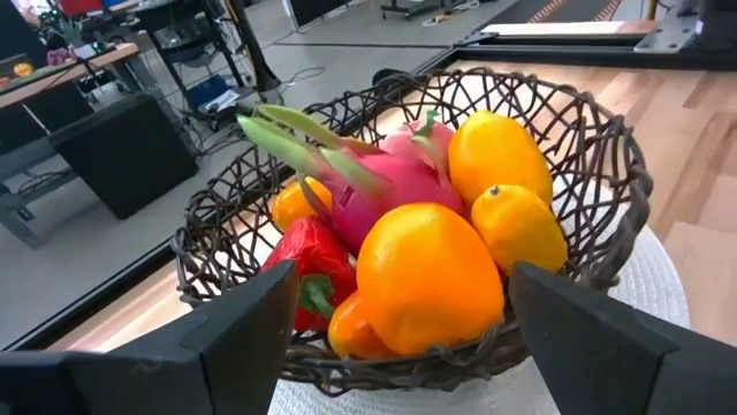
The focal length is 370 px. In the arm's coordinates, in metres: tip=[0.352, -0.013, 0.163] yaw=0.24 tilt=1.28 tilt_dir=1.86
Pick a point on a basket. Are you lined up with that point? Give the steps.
Basket: pixel (223, 242)
Going straight down, the gripper lands: below the picture
Gap right in the picture ≈ -0.154 m
Gap up in the picture ≈ 0.157 m
Picture right, in the arm's axes = (cos(yaw), sin(yaw)) = (cos(0.24), sin(0.24)) = (0.971, 0.238)
Picture up, in the arm's axes = (-sin(yaw), cos(yaw)) = (-0.238, 0.971)
Move = gap right · picture right + gap up · picture up = -0.154 · (0.971, 0.238) + 0.157 · (-0.238, 0.971) = (-0.187, 0.116) m
Goal = tip + move = (0.352, -0.013) + (-0.187, 0.116) = (0.165, 0.103) m
Length of the move = √((-0.187)² + 0.116²) = 0.220 m
Lined up (within 0.02 m)? 0.220 ≥ 0.02, so no
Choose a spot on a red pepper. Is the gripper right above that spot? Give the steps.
Red pepper: pixel (308, 246)
Going straight down, the gripper lands: below the picture
Gap right in the picture ≈ -0.070 m
Gap up in the picture ≈ 0.116 m
Picture right, in the arm's axes = (cos(yaw), sin(yaw)) = (cos(0.24), sin(0.24)) = (0.971, 0.238)
Picture up, in the arm's axes = (-sin(yaw), cos(yaw)) = (-0.238, 0.971)
Move = gap right · picture right + gap up · picture up = -0.070 · (0.971, 0.238) + 0.116 · (-0.238, 0.971) = (-0.096, 0.096) m
Goal = tip + move = (0.352, -0.013) + (-0.096, 0.096) = (0.256, 0.083) m
Length of the move = √((-0.096)² + 0.096²) = 0.136 m
Lined up (within 0.02 m)? 0.136 ≥ 0.02, so no
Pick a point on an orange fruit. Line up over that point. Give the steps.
Orange fruit: pixel (495, 156)
Going straight down, the gripper lands: below the picture
Gap right in the picture ≈ 0.072 m
Gap up in the picture ≈ 0.171 m
Picture right, in the arm's axes = (cos(yaw), sin(yaw)) = (cos(0.24), sin(0.24)) = (0.971, 0.238)
Picture up, in the arm's axes = (-sin(yaw), cos(yaw)) = (-0.238, 0.971)
Move = gap right · picture right + gap up · picture up = 0.072 · (0.971, 0.238) + 0.171 · (-0.238, 0.971) = (0.029, 0.183) m
Goal = tip + move = (0.352, -0.013) + (0.029, 0.183) = (0.381, 0.170) m
Length of the move = √(0.029² + 0.183²) = 0.185 m
Lined up before moving (within 0.02 m)? 0.185 ≥ 0.02, so no
